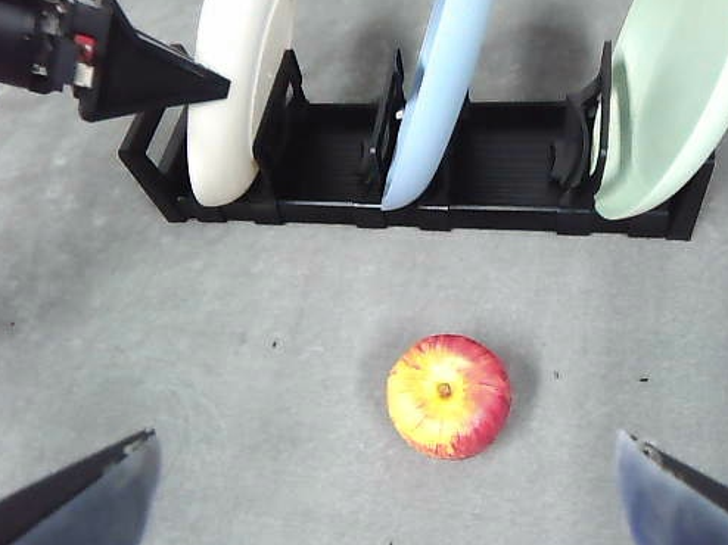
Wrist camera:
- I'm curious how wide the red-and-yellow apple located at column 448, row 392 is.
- My estimate is 2.7 inches.
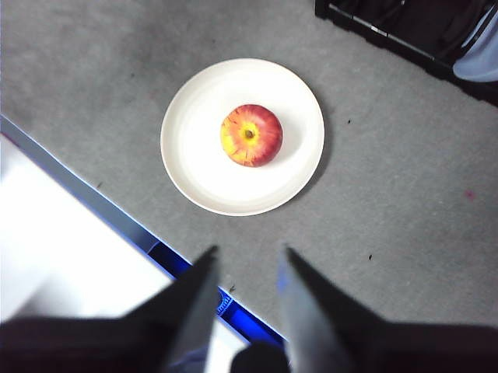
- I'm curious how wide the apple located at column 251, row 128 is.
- My estimate is 2.7 inches.
